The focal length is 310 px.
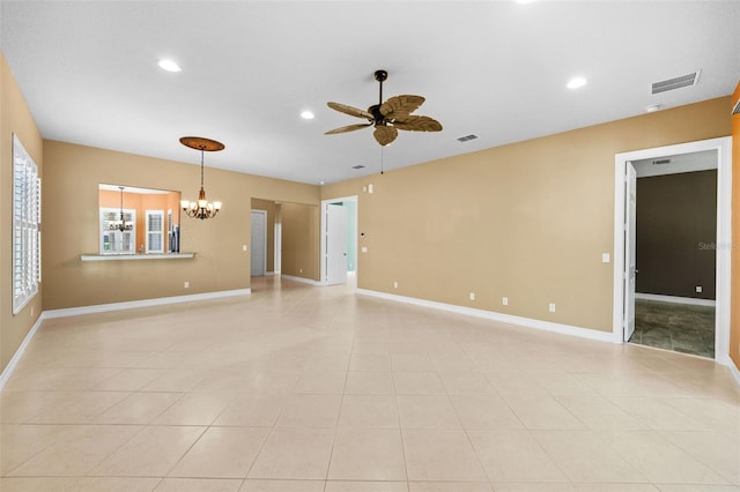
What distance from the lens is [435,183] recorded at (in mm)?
6121

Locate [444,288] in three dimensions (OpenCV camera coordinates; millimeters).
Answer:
(1443, 817, 5949)

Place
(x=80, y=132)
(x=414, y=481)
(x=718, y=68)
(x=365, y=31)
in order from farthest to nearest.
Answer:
(x=80, y=132), (x=718, y=68), (x=365, y=31), (x=414, y=481)

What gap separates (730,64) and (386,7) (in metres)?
3.17

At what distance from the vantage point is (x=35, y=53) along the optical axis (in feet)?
8.78

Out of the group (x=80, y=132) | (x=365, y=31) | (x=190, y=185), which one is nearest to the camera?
(x=365, y=31)

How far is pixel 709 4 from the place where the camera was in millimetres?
2090

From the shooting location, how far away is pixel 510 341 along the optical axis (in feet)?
13.5

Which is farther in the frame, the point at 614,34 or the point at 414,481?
the point at 614,34

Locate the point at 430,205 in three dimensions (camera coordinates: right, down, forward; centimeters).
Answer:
(122, -83, 620)

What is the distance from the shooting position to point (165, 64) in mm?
2822

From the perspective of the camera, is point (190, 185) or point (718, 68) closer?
point (718, 68)

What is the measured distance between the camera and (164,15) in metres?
2.23

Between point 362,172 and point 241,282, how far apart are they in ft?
12.8

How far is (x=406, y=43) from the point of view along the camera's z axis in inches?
98.9

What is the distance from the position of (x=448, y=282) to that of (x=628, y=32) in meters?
4.26

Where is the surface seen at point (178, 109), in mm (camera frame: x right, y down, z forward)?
(-2363, -1692, 3797)

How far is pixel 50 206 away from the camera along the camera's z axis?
5016 millimetres

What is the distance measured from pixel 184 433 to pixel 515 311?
183 inches

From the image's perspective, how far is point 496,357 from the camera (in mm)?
3520

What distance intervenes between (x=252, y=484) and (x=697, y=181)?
9.83 metres

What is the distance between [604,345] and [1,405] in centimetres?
605

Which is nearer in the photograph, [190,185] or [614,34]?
[614,34]
